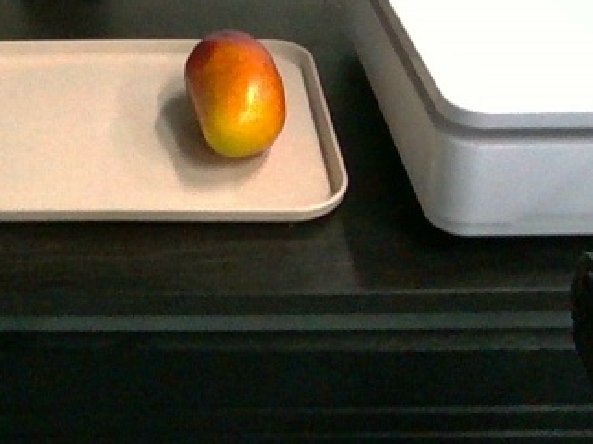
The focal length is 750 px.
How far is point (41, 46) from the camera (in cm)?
60.0
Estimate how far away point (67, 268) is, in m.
0.40
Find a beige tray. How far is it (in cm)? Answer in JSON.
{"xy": [78, 129], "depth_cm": 50.3}
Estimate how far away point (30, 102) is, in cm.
53.8
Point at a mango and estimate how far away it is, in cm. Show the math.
Pixel: (232, 78)
Edges: (194, 107), (281, 78)
Apparent size = √((281 - 194)² + (107 - 78)²) = 92 px
Physical size ≈ 5.7 cm
Depth = focal length · physical size / apparent size = 750 · 5.7 / 92 = 46.5 cm
